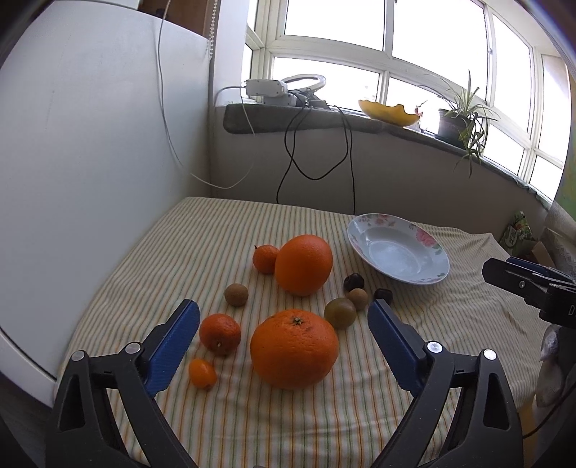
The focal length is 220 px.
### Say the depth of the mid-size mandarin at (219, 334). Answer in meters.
Around 0.168 m.

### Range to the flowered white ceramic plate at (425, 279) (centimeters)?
Depth: 25.4 cm.

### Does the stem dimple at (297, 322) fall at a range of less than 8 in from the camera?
Yes

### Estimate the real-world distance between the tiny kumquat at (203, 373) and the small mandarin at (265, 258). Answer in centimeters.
It comes to 15.3 cm.

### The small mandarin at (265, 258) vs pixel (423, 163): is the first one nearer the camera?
Yes

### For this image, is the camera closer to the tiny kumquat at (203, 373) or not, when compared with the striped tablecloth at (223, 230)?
Yes

